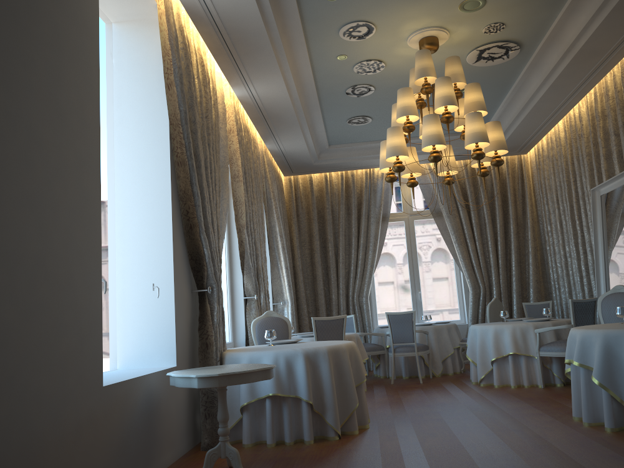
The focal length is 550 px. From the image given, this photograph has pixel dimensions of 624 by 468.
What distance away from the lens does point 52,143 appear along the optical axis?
3.11 m

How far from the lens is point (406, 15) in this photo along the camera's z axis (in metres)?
6.10

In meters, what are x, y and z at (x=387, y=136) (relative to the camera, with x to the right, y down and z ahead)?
(0.84, -1.08, 6.14)

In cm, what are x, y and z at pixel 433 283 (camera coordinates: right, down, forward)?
(389, 158, 1771)

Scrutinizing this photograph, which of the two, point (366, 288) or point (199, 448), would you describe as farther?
point (366, 288)

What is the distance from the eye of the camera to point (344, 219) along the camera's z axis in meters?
11.3

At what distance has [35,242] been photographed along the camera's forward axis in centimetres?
288

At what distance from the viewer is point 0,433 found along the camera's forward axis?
8.18ft

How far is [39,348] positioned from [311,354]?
8.88 ft

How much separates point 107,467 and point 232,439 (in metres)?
1.82

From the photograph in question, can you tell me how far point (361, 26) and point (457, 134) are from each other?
183 inches

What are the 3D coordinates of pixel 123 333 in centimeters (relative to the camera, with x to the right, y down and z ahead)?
(-168, 88, 491)

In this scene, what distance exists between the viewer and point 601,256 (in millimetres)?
7619

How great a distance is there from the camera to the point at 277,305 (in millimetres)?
10162

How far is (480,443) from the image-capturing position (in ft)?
14.8

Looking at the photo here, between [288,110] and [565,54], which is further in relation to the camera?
[288,110]

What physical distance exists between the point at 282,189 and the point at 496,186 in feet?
14.1

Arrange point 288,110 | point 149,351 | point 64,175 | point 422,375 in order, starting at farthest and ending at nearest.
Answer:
point 422,375 > point 288,110 > point 149,351 > point 64,175

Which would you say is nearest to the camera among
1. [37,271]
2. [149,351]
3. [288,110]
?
[37,271]

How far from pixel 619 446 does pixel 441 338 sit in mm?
5217

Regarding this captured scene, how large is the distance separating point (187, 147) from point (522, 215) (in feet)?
26.6

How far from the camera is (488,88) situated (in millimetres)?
8309

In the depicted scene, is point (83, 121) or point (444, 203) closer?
point (83, 121)
